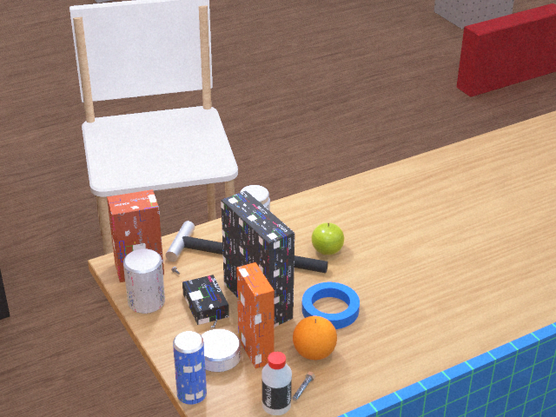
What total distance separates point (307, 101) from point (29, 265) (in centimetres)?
146.7

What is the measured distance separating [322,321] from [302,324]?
37 mm

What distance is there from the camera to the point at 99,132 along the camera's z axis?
3.08m

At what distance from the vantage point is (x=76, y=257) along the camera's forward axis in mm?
3298

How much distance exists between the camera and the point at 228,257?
1927 mm

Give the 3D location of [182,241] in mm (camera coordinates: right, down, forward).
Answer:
(-202, 71, 2066)

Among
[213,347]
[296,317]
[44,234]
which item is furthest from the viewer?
[44,234]

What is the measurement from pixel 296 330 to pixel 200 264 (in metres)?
0.33

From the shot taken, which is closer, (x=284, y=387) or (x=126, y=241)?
(x=284, y=387)

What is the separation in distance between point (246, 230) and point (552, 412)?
635mm

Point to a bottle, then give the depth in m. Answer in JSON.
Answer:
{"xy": [276, 385], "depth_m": 1.661}

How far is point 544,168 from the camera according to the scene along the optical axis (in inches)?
92.19

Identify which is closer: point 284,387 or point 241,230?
point 284,387

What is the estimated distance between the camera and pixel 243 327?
1.81 metres

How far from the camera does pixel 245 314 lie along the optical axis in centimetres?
177.4

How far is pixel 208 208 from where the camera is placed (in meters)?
3.44

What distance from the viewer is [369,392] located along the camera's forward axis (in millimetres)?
1751

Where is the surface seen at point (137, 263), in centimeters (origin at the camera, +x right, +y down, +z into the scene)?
(-26.9, 10.6, 186.8)
